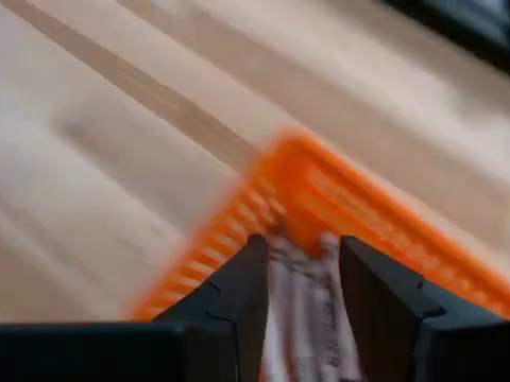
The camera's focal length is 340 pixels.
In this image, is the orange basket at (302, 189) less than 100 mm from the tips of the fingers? Yep
